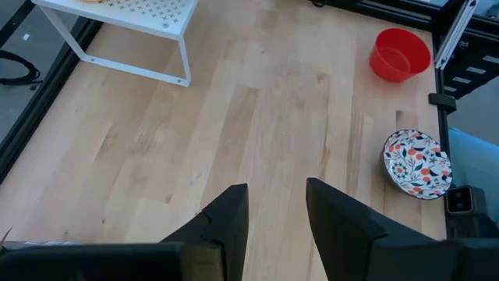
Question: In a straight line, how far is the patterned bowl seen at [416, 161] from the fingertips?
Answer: 0.447 m.

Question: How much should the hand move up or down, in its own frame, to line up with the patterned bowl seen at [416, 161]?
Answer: Down 0.129 m.

